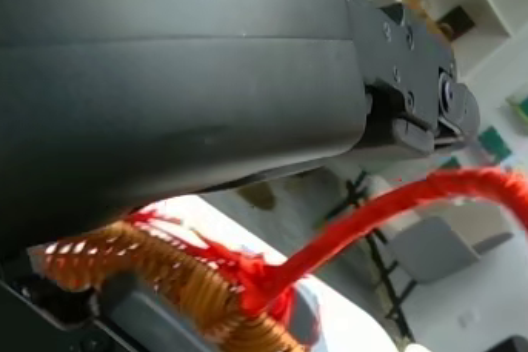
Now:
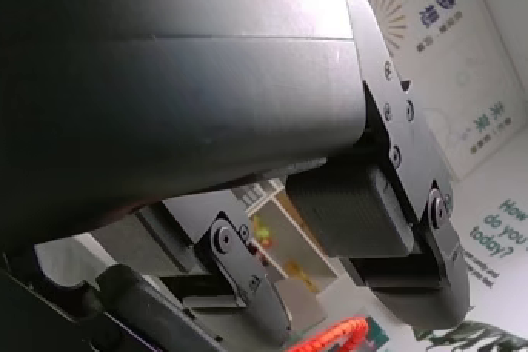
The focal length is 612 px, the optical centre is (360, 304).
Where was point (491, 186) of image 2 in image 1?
out of view
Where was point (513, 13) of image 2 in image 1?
out of view
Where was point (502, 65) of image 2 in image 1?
out of view
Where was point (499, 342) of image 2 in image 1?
out of view
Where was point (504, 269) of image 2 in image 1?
out of view
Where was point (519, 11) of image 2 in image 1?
out of view
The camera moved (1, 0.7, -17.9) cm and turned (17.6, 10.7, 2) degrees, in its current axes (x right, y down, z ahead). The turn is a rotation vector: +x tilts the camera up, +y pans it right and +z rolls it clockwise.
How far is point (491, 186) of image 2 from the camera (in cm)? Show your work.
In image 1: out of view, so can't triangulate
Estimated depth ≈ 389.2 cm
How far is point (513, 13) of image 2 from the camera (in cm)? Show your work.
In image 1: out of view, so can't triangulate
Estimated depth ≈ 348.9 cm
